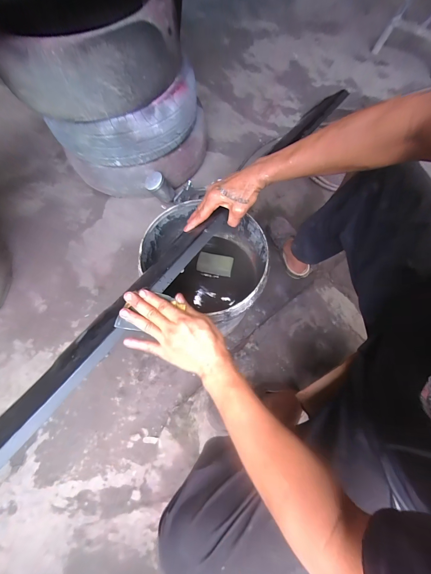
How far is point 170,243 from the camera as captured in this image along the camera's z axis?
68.5 cm

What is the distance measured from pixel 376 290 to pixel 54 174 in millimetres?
1352

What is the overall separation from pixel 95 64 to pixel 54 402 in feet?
2.499

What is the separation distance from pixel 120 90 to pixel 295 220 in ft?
2.417

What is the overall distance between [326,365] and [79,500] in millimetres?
799

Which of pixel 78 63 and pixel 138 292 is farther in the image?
pixel 78 63

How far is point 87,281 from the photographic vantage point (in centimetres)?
92.6

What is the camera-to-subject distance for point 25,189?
44.13 inches

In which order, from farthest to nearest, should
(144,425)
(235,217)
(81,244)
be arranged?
(81,244) > (144,425) > (235,217)

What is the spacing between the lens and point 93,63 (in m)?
0.612

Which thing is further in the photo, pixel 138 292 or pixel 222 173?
pixel 222 173

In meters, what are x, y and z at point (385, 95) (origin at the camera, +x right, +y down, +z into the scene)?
(0.937, -1.058, 1.380)

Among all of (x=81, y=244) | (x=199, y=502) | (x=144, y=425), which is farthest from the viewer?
(x=81, y=244)

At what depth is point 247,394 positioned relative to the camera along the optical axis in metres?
0.347

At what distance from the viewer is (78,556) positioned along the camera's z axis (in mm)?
636

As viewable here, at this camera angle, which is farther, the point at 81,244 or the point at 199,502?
the point at 81,244

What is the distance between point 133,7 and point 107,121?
1.053 feet

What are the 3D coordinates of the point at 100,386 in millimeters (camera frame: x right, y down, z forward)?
(-368, 319, 799)

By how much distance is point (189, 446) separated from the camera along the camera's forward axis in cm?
71.7

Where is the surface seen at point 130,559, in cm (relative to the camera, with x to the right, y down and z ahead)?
(-21.7, 69.7, 63.9)

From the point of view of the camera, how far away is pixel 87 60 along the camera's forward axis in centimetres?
60.3

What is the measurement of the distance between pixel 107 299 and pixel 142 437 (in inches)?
18.09

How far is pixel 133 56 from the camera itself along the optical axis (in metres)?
0.631
